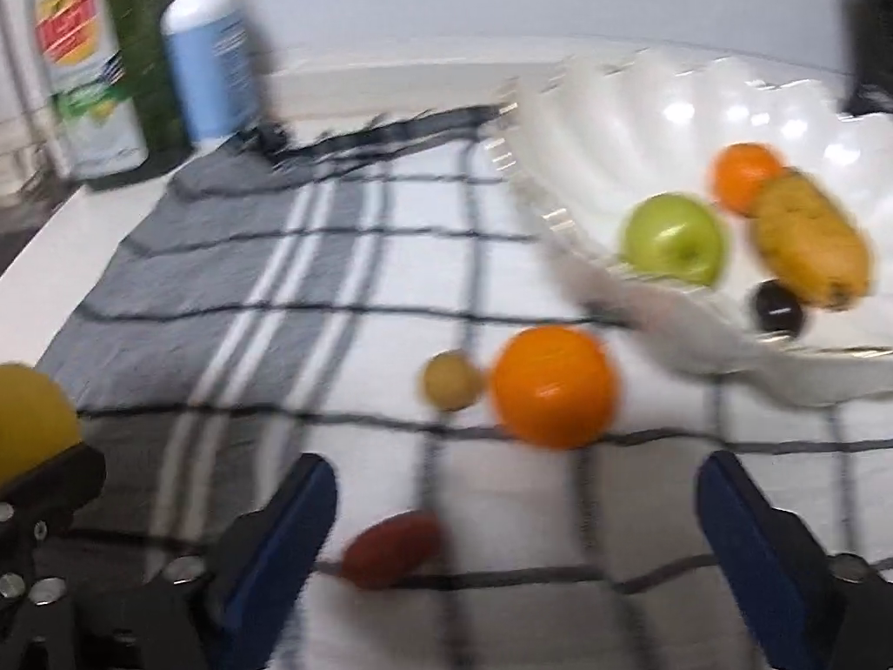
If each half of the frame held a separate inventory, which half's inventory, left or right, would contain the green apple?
Right
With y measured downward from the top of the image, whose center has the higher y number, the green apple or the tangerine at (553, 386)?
The tangerine
